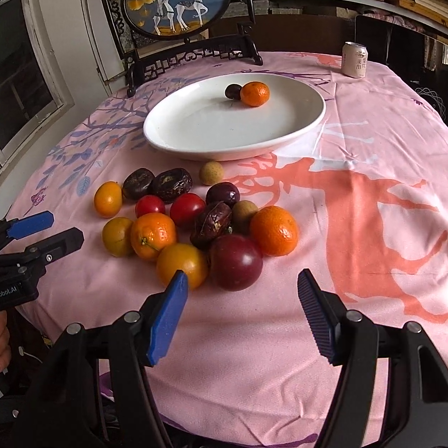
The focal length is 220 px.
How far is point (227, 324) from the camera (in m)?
0.137
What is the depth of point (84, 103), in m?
0.996
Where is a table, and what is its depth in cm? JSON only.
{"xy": [408, 306], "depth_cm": 12.0}
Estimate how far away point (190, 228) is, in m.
0.184
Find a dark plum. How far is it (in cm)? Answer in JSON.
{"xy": [233, 91], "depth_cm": 31.2}
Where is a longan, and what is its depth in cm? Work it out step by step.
Location: (212, 172)
Endpoints: (199, 178), (223, 168)
Apparent size = √((223 - 199)² + (178 - 168)²) = 26 px
Real size ≈ 2.5 cm
Depth = focal length × real size / apparent size = 220 × 2.5 / 26 = 21.2 cm
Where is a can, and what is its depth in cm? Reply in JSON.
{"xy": [354, 60], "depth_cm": 36.9}
